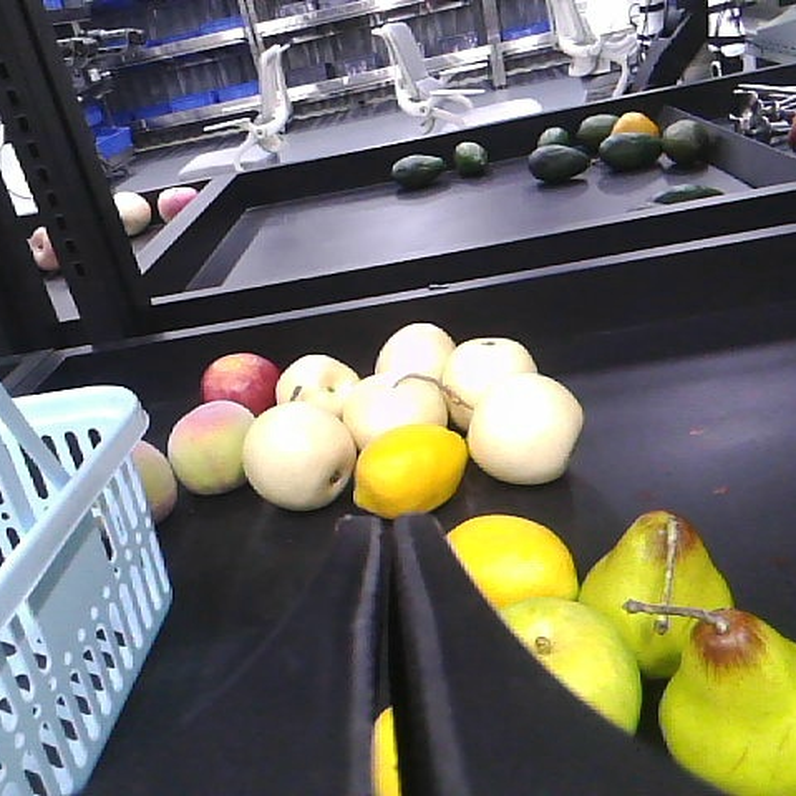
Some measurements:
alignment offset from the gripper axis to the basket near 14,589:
157 mm to the left, then 146 mm down.
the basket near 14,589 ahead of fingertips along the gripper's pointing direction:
201 mm.
